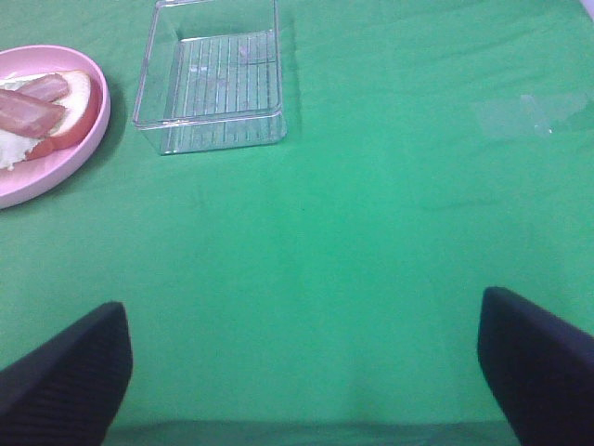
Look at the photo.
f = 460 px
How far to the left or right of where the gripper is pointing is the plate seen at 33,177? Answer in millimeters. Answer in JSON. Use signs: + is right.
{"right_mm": -234}

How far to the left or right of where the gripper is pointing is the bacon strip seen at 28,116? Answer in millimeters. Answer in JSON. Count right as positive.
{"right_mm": -243}

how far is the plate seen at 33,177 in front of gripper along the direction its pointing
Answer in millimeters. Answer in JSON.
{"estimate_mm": 313}

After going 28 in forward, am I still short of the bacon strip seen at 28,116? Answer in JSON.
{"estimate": false}

